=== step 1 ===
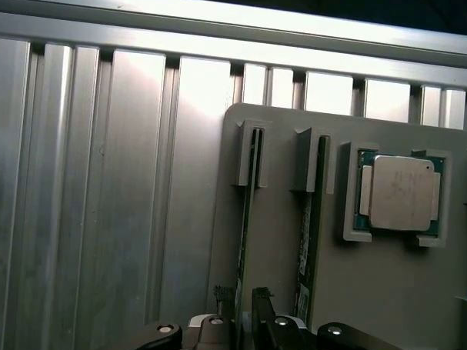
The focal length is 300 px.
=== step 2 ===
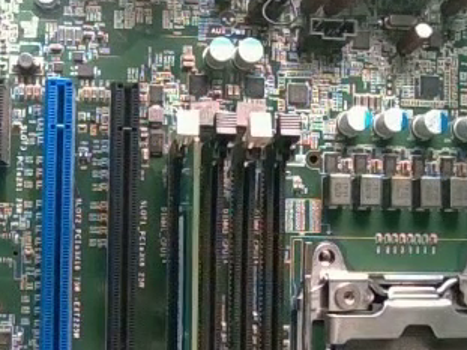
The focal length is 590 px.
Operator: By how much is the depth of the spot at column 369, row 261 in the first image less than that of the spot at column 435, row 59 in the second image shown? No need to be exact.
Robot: 3 centimeters
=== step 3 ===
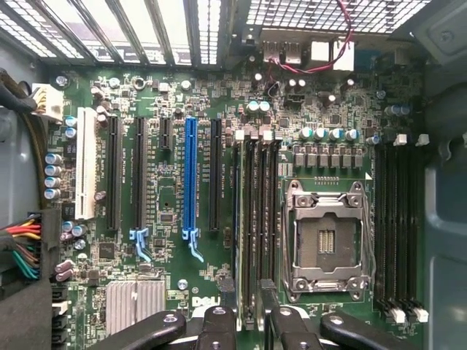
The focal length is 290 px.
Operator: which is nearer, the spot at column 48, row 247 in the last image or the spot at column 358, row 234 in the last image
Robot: the spot at column 48, row 247 in the last image
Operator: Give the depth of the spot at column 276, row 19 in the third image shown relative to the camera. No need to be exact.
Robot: 20 centimeters
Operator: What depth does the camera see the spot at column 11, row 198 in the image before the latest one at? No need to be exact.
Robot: 18 centimeters
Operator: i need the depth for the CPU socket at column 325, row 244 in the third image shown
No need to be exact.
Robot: 25 centimeters
